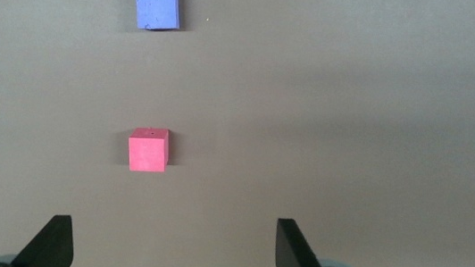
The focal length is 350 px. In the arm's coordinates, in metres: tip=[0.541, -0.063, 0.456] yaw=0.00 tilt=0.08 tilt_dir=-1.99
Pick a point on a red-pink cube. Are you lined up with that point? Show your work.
Red-pink cube: pixel (146, 141)
Where the gripper would land: (199, 100)
Offset right in the picture ~ -0.088 m
Offset up in the picture ~ -0.060 m
Picture right, in the arm's axes = (cos(yaw), sin(yaw)) = (cos(0.00), sin(0.00)) = (1.000, 0.000)
Picture up, in the arm's axes = (-sin(yaw), cos(yaw)) = (0.000, 1.000)
Move = offset right * picture right + offset up * picture up = -0.088 * (1.000, 0.000) + (-0.060) * (0.000, 1.000) = (-0.088, -0.060) m
New position = tip + move = (0.541, -0.063) + (-0.088, -0.060) = (0.453, -0.123) m
Length of the move = sqrt((-0.088)**2 + (-0.060)**2) = 0.107 m
Lined up (within 0.02 m)? 0.107 >= 0.02, so no
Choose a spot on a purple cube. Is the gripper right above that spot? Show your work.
Purple cube: pixel (156, 4)
Where the gripper would land: (199, 100)
Offset right in the picture ~ -0.062 m
Offset up in the picture ~ 0.159 m
Picture right, in the arm's axes = (cos(yaw), sin(yaw)) = (cos(0.00), sin(0.00)) = (1.000, 0.000)
Picture up, in the arm's axes = (-sin(yaw), cos(yaw)) = (0.000, 1.000)
Move = offset right * picture right + offset up * picture up = -0.062 * (1.000, 0.000) + 0.159 * (0.000, 1.000) = (-0.062, 0.159) m
New position = tip + move = (0.541, -0.063) + (-0.062, 0.159) = (0.479, 0.096) m
Length of the move = sqrt((-0.062)**2 + 0.159**2) = 0.171 m
Lined up (within 0.02 m)? 0.171 >= 0.02, so no
